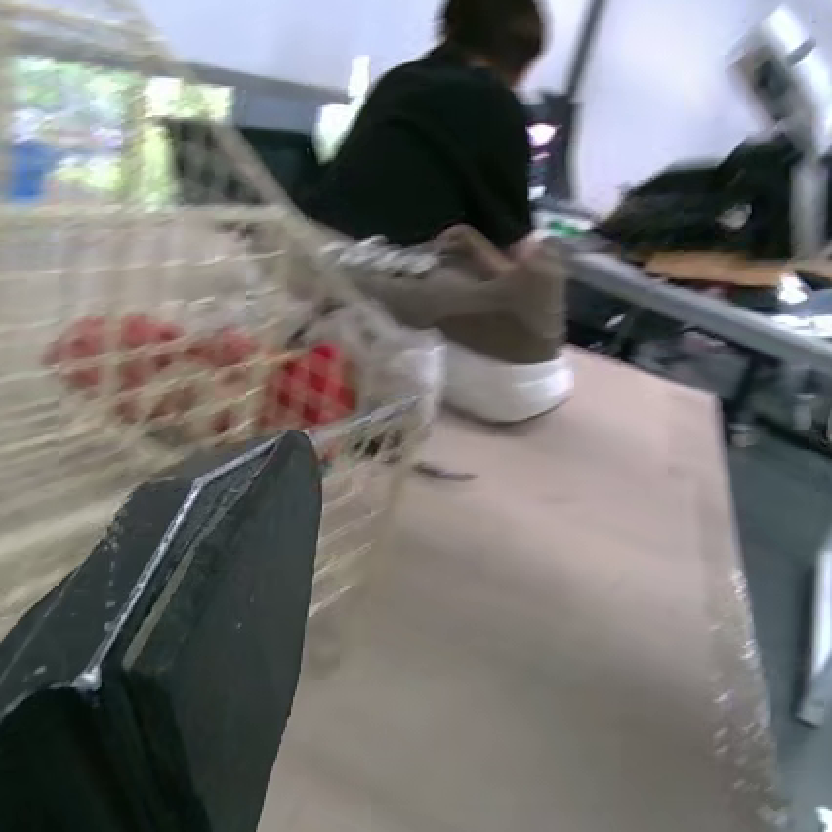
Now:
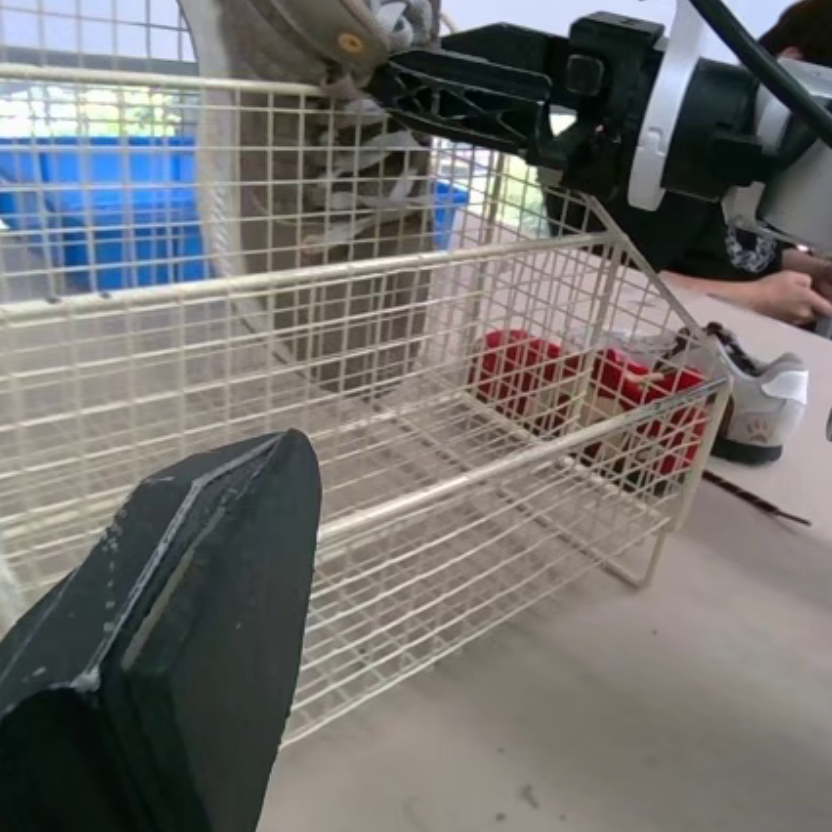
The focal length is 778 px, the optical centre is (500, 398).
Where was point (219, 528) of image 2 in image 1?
on the gripper
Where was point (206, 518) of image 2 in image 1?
on the gripper
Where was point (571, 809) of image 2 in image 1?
out of view
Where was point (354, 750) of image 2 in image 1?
out of view
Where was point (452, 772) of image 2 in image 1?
out of view
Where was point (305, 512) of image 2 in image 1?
on the gripper
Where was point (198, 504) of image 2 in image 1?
on the gripper
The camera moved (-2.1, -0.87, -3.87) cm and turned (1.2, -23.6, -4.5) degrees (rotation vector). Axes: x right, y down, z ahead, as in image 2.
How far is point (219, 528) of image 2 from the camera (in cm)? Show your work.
Same point in image 1: it moves with the camera, so can't triangulate
Depth by eye ≈ 6.7 cm
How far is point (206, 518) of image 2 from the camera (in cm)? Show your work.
Same point in image 1: it moves with the camera, so can't triangulate
Depth by eye ≈ 6.8 cm
